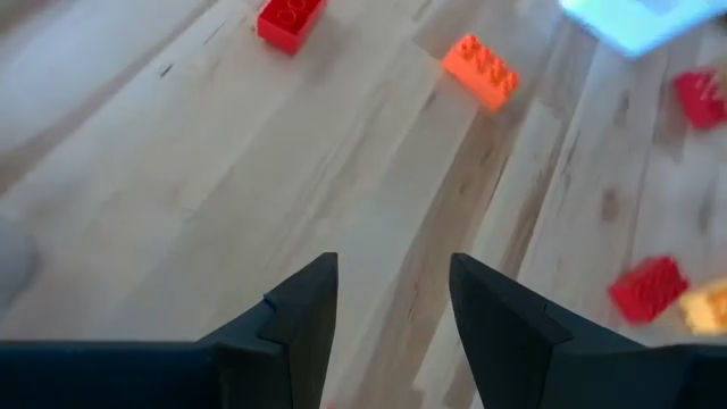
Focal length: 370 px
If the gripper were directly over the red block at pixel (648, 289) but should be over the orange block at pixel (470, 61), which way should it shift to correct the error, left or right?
left

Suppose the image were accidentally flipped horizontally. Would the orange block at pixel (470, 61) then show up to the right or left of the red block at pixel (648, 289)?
right

